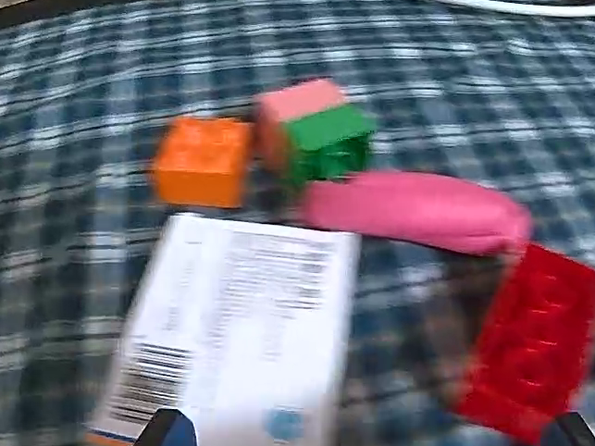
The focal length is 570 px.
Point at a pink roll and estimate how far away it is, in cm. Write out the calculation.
Location: (417, 208)
Edge pixels: (306, 188), (532, 229)
Apparent size = √((532 - 306)² + (229 - 188)²) = 230 px
Actual size ≈ 8.2 cm
Depth = focal length × actual size / apparent size = 570 × 8.2 / 230 = 20.3 cm
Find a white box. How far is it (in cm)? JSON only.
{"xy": [237, 361], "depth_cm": 15.5}
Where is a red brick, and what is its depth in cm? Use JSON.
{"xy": [535, 346], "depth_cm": 16.9}
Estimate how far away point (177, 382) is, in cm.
14.9
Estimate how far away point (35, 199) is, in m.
0.21
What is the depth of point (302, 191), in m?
0.22
